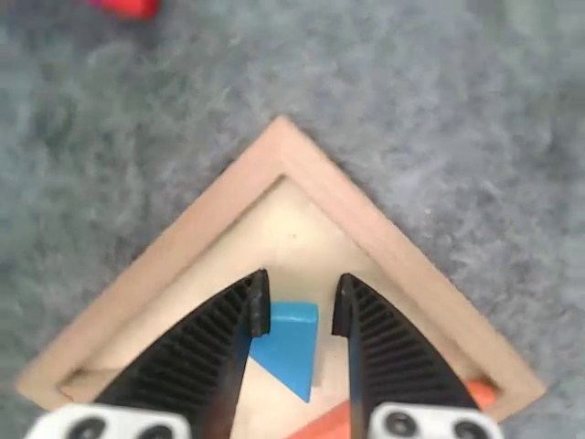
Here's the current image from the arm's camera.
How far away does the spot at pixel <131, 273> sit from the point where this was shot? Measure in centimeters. 11.5 centimeters, roughly.
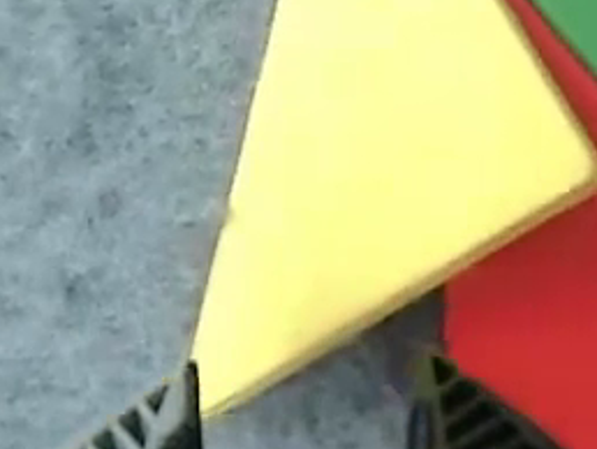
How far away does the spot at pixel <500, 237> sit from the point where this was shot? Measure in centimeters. 13.2 centimeters, roughly.
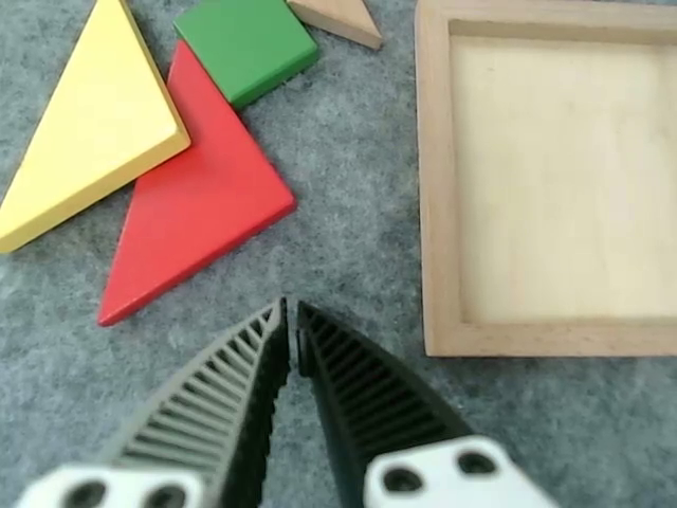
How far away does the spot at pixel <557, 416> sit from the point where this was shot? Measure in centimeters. 14.7 centimeters, roughly.
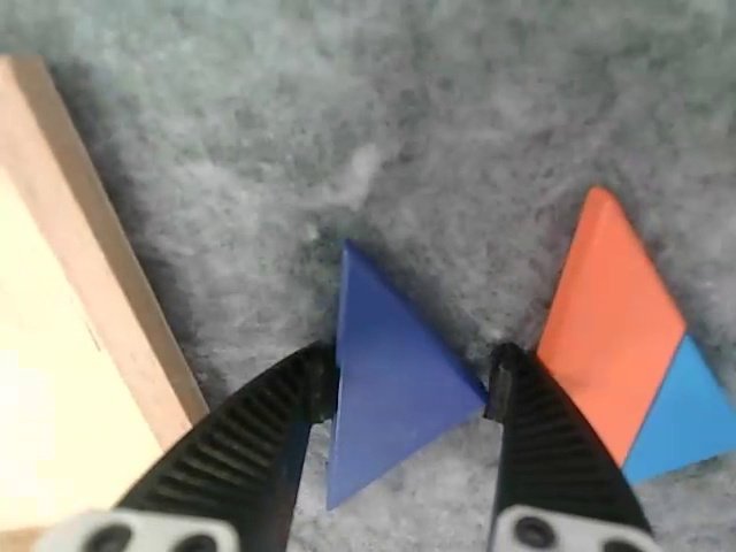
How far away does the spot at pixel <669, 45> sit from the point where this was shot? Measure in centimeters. 8.4 centimeters, roughly.
